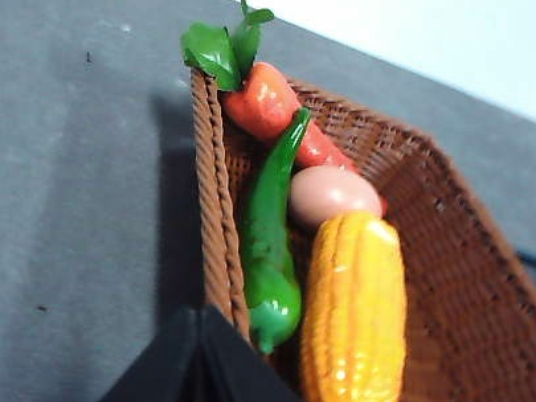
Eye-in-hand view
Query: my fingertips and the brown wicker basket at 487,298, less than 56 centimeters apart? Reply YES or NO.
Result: YES
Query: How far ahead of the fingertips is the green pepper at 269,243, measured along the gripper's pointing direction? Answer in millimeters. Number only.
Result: 163
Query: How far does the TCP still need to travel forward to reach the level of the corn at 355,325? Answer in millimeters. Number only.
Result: 109
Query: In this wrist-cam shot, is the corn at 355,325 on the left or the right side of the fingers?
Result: right
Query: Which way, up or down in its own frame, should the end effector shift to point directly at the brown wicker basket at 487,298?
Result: down
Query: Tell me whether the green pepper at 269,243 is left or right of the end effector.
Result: right
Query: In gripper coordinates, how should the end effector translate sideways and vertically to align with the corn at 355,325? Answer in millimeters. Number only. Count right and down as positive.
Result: (64, 75)
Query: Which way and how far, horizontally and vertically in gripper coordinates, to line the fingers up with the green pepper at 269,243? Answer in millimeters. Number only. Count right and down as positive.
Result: (34, 64)
